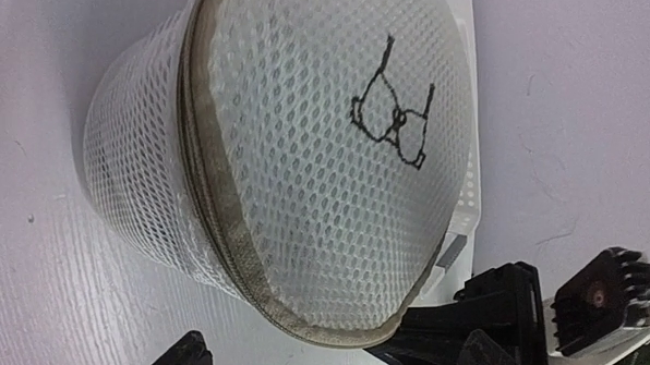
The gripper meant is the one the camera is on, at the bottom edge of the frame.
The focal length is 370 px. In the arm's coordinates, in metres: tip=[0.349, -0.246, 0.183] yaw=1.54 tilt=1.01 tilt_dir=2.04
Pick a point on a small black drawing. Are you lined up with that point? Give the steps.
Small black drawing: at (382, 125)
Going straight down, the gripper lands at: (105, 243)
Error right in the picture ≈ 0.040 m
Error up in the picture ≈ 0.064 m
Picture right, in the arm's axes = (cos(yaw), sin(yaw)) = (cos(1.54), sin(1.54)) = (0.031, 1.000)
Picture up, in the arm's axes = (-sin(yaw), cos(yaw)) = (-1.000, 0.031)
Move = error right * picture right + error up * picture up = 0.040 * (0.031, 1.000) + 0.064 * (-1.000, 0.031) = (-0.063, 0.042) m
Goal = tip + move = (0.349, -0.246) + (-0.063, 0.042) = (0.286, -0.204) m
Length of the move = sqrt((-0.063)^2 + 0.042^2) = 0.076 m
Lined up (within 0.02 m)? 0.076 >= 0.02, so no
